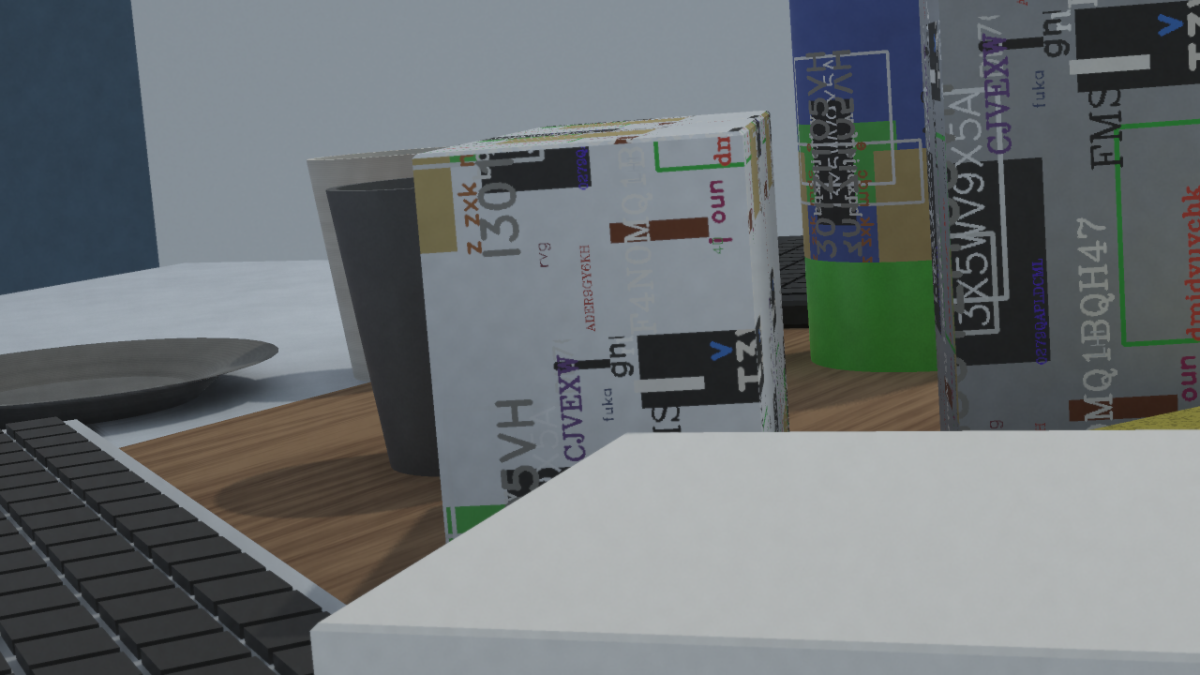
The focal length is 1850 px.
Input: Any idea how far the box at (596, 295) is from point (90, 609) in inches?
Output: 4.7 inches
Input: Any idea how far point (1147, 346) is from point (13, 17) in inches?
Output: 119.2 inches
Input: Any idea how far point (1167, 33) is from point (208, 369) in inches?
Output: 17.3 inches
